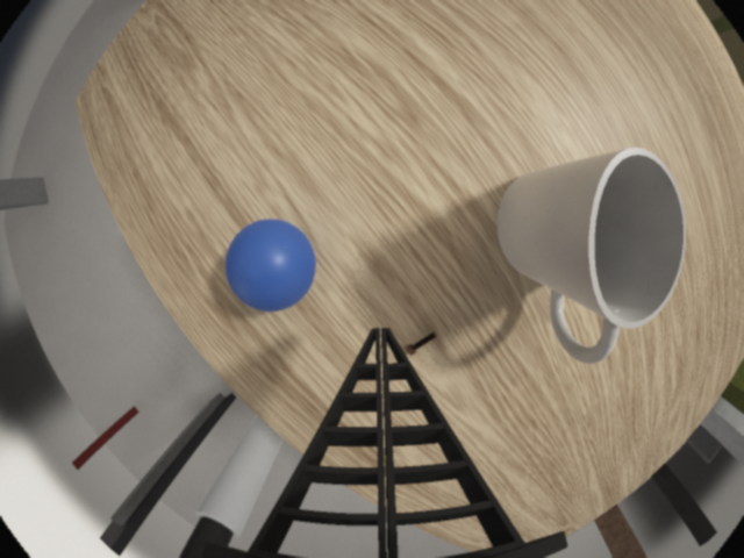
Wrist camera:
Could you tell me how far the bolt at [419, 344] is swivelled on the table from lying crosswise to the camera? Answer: 37°.
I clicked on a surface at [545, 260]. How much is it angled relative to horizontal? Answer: 90°.
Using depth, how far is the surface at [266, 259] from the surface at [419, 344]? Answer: 11.9 cm.
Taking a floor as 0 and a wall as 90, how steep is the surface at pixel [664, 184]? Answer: 89°.
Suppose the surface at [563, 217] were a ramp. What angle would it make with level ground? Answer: 90°.
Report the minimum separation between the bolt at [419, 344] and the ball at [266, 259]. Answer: 8.0 cm.
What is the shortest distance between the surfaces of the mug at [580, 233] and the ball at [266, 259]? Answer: 12.0 cm.
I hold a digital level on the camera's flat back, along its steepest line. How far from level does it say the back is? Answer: 14°.
